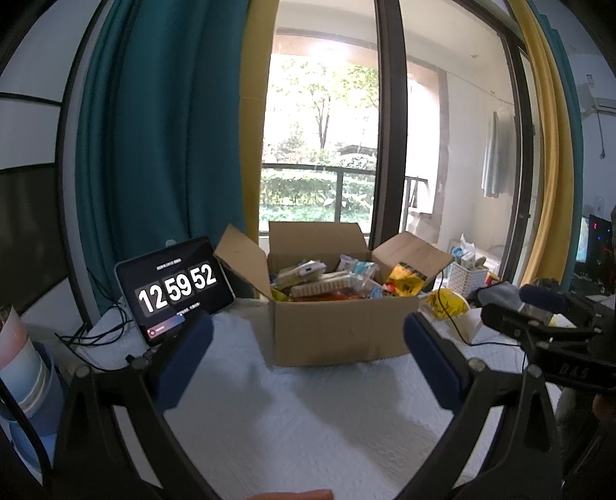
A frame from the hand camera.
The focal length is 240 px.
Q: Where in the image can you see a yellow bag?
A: (403,278)
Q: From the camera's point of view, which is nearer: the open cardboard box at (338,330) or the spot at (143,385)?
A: The spot at (143,385)
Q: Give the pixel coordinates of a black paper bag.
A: No black paper bag visible
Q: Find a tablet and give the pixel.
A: (173,289)
